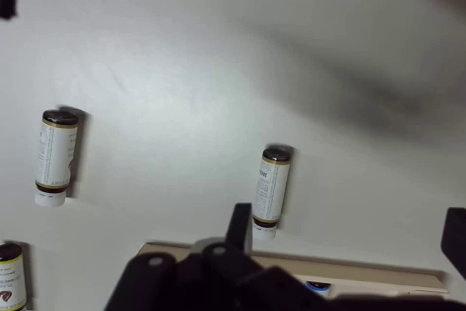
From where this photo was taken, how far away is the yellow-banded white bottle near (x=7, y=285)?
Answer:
Roughly 320mm
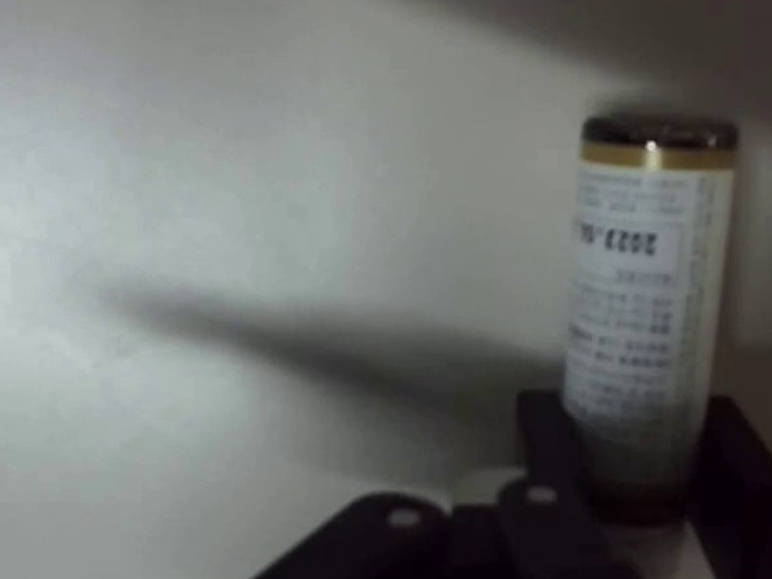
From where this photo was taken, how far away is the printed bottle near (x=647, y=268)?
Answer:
Roughly 143mm
